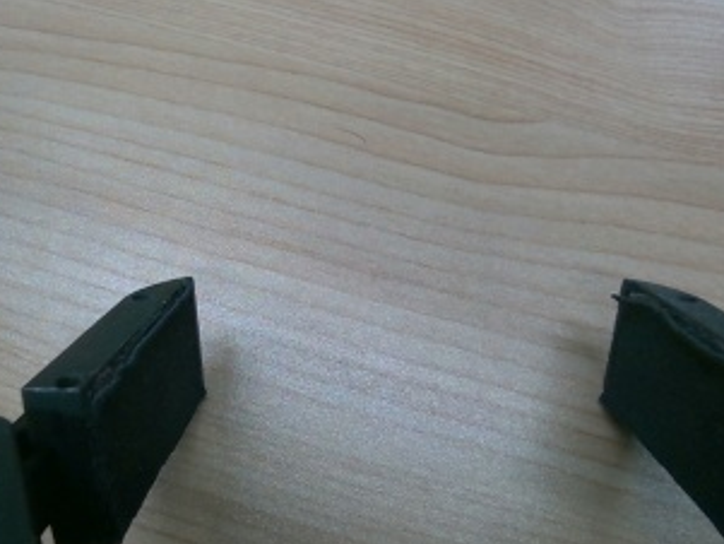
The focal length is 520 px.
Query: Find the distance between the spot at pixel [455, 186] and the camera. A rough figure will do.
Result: 122 mm.
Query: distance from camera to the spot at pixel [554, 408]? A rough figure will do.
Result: 101 mm.
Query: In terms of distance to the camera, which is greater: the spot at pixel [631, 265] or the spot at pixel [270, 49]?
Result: The spot at pixel [270, 49].
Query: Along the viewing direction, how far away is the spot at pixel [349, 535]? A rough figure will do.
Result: 92 mm.
